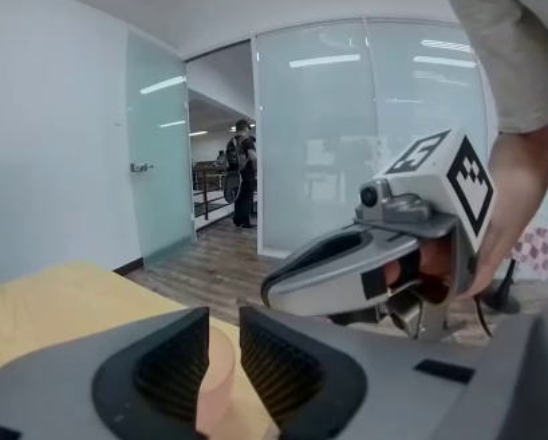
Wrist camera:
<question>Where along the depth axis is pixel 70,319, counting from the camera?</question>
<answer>roughly 21.0 centimetres</answer>
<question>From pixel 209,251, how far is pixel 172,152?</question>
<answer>roughly 122.6 centimetres</answer>
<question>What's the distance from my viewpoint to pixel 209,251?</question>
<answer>roughly 227.8 centimetres</answer>
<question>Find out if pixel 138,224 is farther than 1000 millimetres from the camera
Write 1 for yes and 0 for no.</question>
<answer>1</answer>
